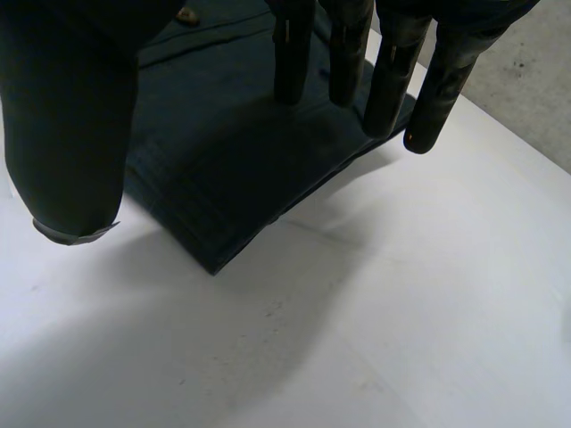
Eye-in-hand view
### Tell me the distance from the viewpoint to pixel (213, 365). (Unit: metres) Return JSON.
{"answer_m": 0.126}

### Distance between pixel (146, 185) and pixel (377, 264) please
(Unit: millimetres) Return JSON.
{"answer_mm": 129}

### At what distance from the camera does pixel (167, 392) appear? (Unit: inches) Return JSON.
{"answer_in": 4.5}

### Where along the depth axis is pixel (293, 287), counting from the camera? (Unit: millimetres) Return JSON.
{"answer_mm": 164}

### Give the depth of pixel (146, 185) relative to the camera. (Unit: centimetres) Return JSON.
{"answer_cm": 16.0}

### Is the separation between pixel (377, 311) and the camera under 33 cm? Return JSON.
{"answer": true}

